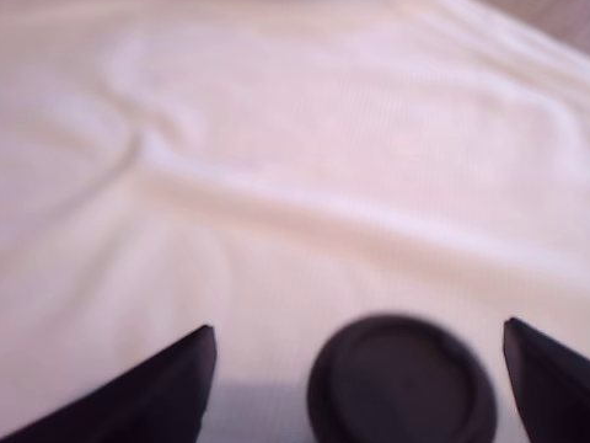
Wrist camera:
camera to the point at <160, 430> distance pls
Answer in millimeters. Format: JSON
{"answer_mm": 105}
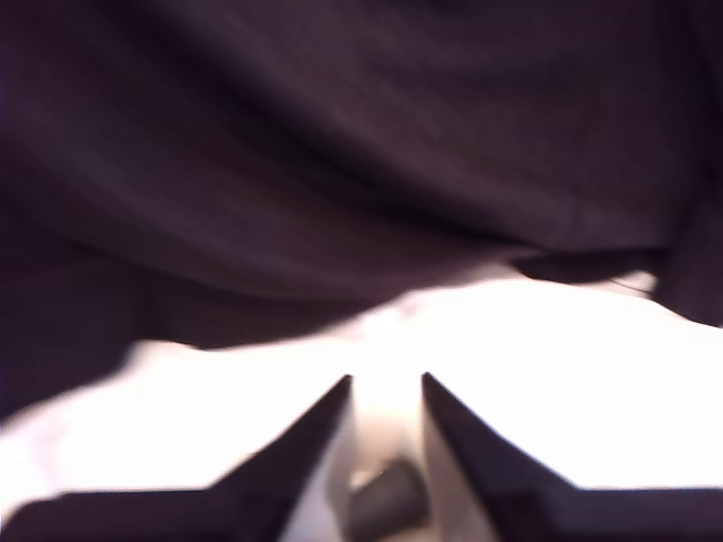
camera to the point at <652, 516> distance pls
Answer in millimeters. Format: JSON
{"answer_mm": 53}
